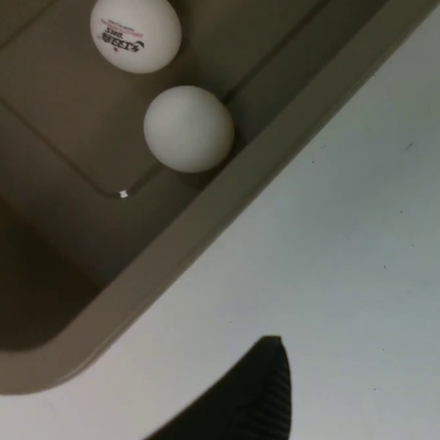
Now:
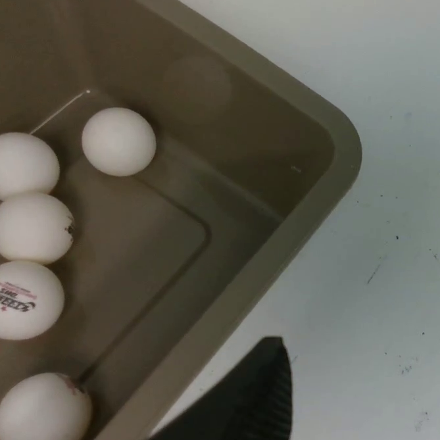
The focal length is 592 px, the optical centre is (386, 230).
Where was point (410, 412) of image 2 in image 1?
out of view
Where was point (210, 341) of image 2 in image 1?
[340, 92]
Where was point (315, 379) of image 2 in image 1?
[431, 167]
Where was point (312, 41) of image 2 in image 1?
out of view
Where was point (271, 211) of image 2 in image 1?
out of view
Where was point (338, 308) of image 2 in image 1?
out of view
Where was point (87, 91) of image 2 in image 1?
out of view
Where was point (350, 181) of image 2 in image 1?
out of view
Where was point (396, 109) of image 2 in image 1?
out of view
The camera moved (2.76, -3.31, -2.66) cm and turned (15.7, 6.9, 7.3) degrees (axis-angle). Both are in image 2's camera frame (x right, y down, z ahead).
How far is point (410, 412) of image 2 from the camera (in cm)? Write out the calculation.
Same point in image 1: out of view, so can't triangulate
Depth by eye ≈ 34.4 cm
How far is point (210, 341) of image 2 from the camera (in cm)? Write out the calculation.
Same point in image 1: (340, 92)
Lens distortion: small
Corrected for the turn = (340, 92) rotated by (-15.7, -6.9, -7.3) degrees = (262, 267)
Disparity in y = 267 - 341 = -74 px
Pixels from centre = 267 - 230 = 37 px
Depth = (focal length * move down - pixels from centre * move ahead) / disparity = (592 * (-3.31) - 37 * (-2.66)) / (-74) = (-1959.52 - (-98.42)) / (-74) = -1861.1 / (-74) = 25.1 cm
